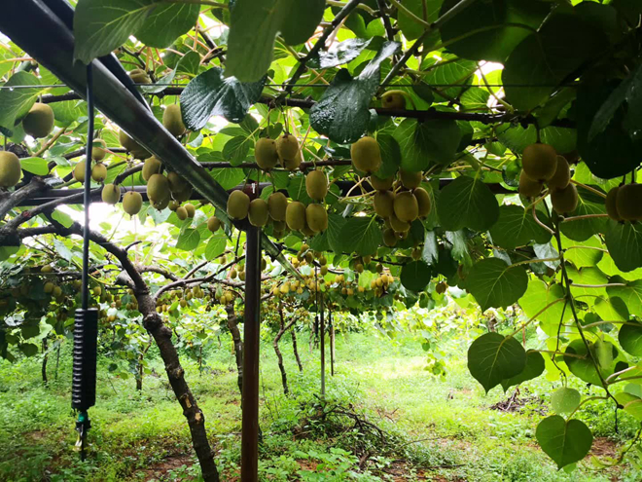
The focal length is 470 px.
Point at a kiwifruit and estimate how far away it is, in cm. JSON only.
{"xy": [540, 162], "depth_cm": 71.7}
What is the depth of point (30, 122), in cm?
91.0
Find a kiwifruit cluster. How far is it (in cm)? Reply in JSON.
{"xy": [549, 175], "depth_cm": 72.2}
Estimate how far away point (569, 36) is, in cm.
60.4
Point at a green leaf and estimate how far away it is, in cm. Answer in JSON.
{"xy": [349, 100], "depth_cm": 63.8}
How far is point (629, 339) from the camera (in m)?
1.062
